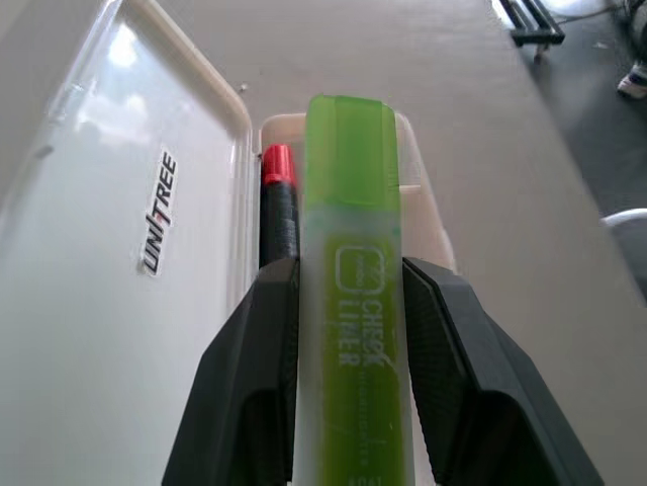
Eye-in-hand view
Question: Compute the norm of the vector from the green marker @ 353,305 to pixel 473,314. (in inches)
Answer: 0.9 inches

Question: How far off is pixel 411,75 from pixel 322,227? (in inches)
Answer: 8.9 inches

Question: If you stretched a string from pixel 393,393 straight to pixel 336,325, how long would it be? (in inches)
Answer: 0.7 inches

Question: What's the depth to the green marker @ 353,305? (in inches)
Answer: 3.2 inches

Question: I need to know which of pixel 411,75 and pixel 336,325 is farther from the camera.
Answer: pixel 411,75

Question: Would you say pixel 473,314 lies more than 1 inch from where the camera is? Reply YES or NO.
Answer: YES

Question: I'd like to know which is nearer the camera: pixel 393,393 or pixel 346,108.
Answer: pixel 393,393

